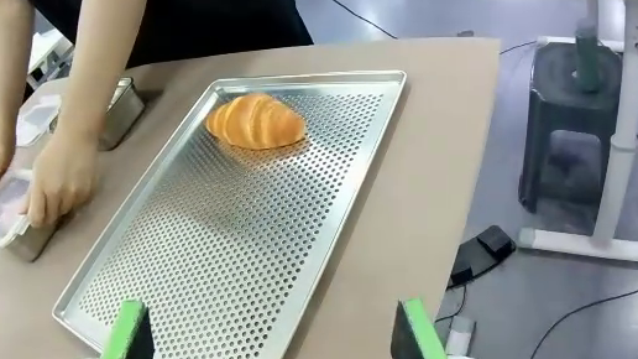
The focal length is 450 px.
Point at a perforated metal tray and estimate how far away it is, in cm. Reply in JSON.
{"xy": [221, 239], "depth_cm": 45.4}
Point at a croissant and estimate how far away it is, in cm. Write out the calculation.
Pixel: (254, 121)
Opposite edges: (255, 93), (255, 149)
Apparent size = 149 - 93 = 56 px
True size ~ 6.6 cm
Distance from the camera = focal length * true size / apparent size = 450 * 6.6 / 56 = 53.0 cm
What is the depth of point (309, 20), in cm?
255.7
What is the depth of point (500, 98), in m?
1.551
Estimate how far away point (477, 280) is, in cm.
115.9
